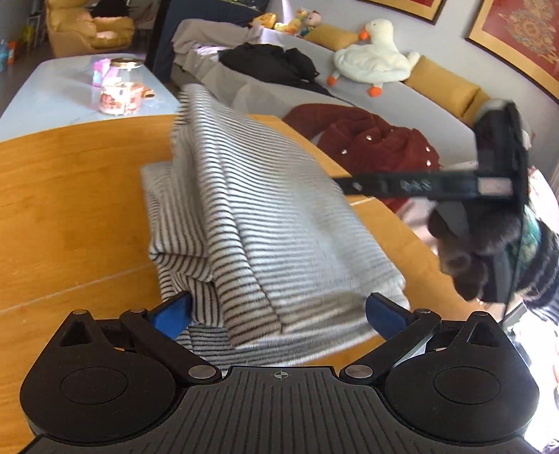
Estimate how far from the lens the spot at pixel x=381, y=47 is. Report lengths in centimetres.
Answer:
129.2 cm.
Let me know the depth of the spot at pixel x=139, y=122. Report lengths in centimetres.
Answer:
31.3 cm.
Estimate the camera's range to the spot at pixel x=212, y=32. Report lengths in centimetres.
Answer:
171.4 cm.
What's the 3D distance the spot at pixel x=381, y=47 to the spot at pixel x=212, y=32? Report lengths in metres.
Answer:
1.343 m.
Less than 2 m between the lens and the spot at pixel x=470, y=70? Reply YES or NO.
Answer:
YES.
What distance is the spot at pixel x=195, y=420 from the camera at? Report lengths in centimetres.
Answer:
4.2 cm.
